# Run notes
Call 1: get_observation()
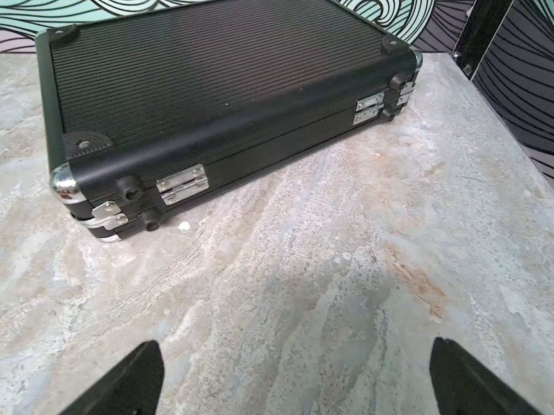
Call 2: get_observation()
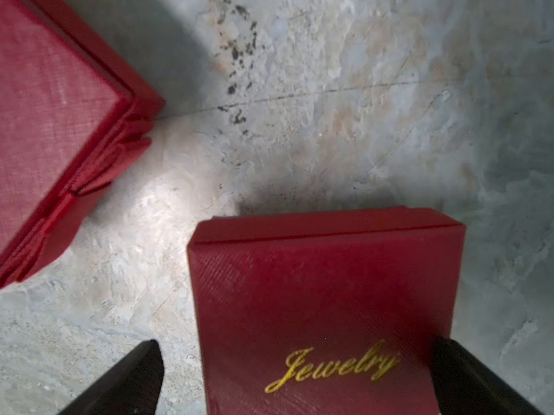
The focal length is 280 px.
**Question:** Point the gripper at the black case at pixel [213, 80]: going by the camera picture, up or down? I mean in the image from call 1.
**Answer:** up

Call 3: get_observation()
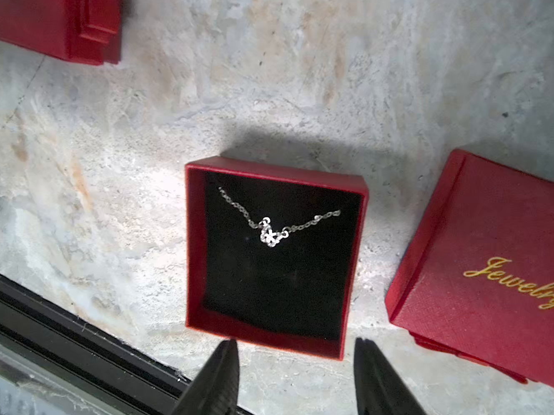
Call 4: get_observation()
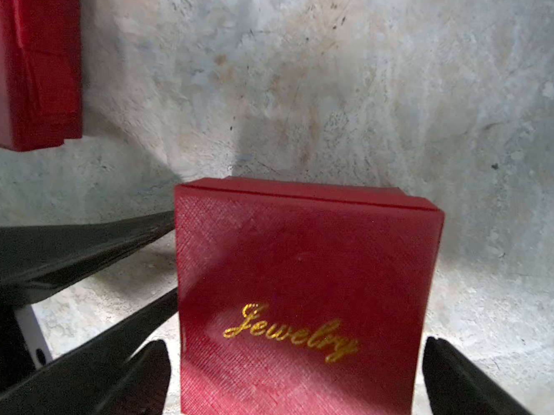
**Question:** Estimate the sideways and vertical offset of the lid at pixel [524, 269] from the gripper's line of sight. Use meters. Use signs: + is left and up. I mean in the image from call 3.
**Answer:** (-0.101, +0.007)

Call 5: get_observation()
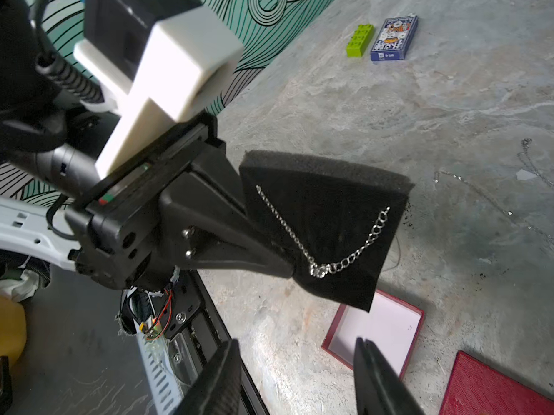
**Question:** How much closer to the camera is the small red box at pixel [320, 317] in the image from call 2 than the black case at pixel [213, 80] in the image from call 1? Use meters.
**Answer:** 0.128

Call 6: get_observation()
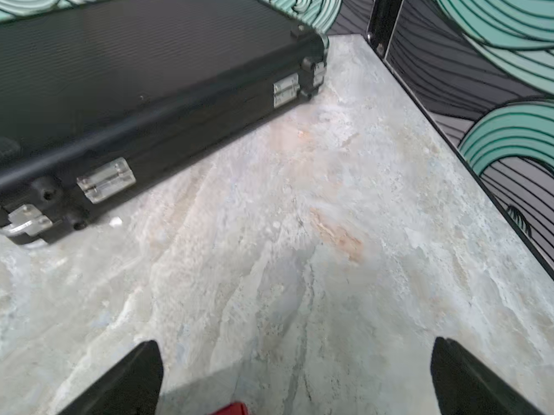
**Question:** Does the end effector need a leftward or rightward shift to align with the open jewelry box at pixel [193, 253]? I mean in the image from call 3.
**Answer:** left

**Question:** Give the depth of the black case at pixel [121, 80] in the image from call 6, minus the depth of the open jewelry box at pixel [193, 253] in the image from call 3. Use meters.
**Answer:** 0.073

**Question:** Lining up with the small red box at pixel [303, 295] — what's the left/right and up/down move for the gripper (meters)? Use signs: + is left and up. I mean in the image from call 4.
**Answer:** (-0.003, +0.022)

